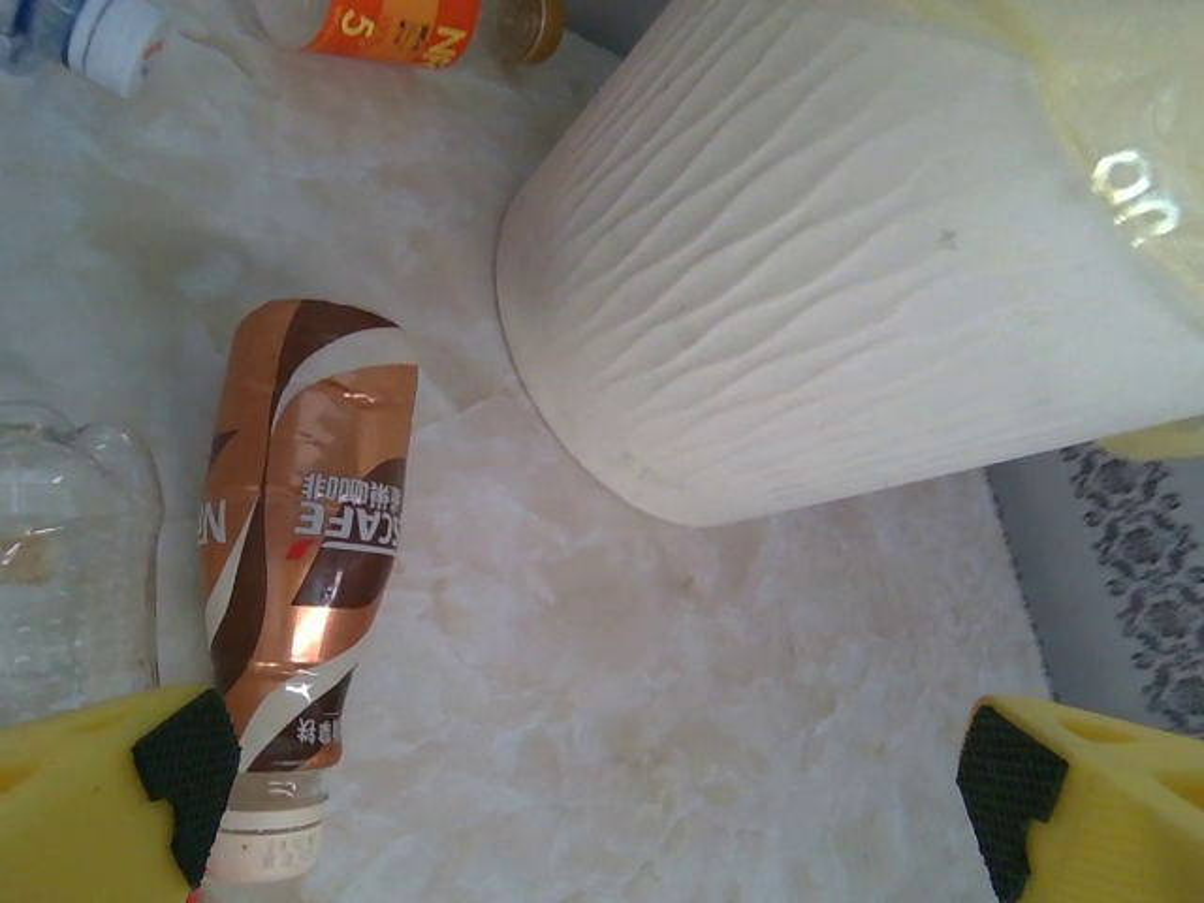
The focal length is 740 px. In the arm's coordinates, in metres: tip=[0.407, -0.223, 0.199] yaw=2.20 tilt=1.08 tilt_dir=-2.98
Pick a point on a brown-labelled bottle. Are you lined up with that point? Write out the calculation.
Brown-labelled bottle: pixel (298, 531)
Going straight down, the gripper lands at: (242, 770)
Offset right in the picture ≈ -0.002 m
Offset up in the picture ≈ 0.061 m
Picture right, in the arm's axes = (cos(yaw), sin(yaw)) = (cos(2.20), sin(2.20)) = (-0.589, 0.808)
Picture up, in the arm's axes = (-sin(yaw), cos(yaw)) = (-0.808, -0.589)
Move = offset right × picture right + offset up × picture up = -0.002 × (-0.589, 0.808) + 0.061 × (-0.808, -0.589) = (-0.048, -0.038) m
Target = tip + move = (0.407, -0.223) + (-0.048, -0.038) = (0.359, -0.261) m
Distance to move = √((-0.048)² + (-0.038)²) = 0.061 m
Lined up (within 0.02 m)? 0.061 ≥ 0.02, so no
